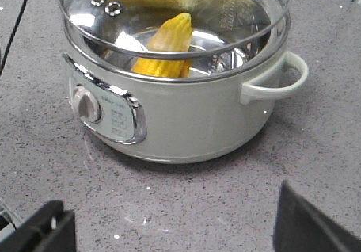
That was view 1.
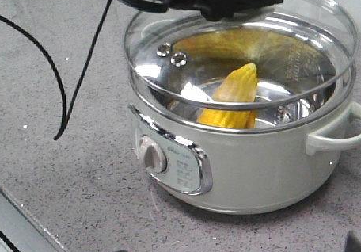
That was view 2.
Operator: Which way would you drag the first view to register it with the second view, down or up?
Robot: Down.
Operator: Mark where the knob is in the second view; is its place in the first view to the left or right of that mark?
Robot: Left.
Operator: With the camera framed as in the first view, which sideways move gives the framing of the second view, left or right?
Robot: Left.
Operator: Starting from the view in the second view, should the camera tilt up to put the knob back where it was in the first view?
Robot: No.
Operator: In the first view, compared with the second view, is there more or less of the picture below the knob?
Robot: More.
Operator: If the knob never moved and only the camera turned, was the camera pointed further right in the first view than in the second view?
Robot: Yes.
